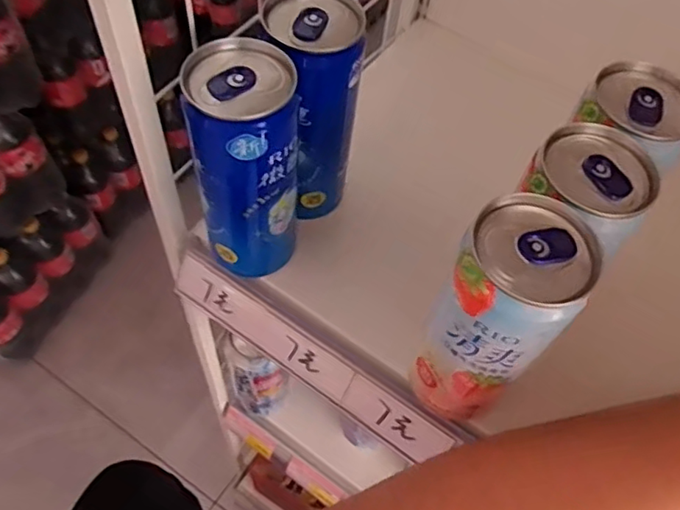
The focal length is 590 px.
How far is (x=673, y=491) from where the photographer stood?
26.5 cm

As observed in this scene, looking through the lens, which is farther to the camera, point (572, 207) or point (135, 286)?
point (135, 286)

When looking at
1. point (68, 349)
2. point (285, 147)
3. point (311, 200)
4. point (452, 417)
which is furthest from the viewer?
point (68, 349)

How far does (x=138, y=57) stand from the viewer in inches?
10.69

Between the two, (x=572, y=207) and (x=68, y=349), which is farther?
(x=68, y=349)

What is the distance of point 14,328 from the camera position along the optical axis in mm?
1074

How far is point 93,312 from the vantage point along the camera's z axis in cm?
124.7

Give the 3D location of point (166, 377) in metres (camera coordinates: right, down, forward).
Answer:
(-0.374, 0.265, 1.268)

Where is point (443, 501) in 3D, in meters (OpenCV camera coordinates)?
(0.044, 0.104, 0.247)

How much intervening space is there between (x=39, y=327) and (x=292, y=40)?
1.120 meters

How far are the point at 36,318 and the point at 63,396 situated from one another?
170 mm

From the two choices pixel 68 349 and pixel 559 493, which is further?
pixel 68 349

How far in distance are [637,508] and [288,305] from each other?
21.5 centimetres

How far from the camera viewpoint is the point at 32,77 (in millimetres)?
865

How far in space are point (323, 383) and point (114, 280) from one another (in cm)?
100.9

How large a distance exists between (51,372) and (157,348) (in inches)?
8.34

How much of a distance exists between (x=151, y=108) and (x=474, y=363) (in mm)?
206

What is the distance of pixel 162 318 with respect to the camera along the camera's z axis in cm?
126.6

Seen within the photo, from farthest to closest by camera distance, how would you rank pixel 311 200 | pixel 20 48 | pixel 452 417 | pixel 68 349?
pixel 68 349 > pixel 20 48 > pixel 311 200 > pixel 452 417

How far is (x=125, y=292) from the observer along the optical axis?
1264 millimetres

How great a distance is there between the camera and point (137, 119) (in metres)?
0.305

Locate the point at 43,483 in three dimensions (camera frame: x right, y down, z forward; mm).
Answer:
(-598, 458, 1181)

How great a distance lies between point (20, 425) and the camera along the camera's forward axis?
113.3 centimetres
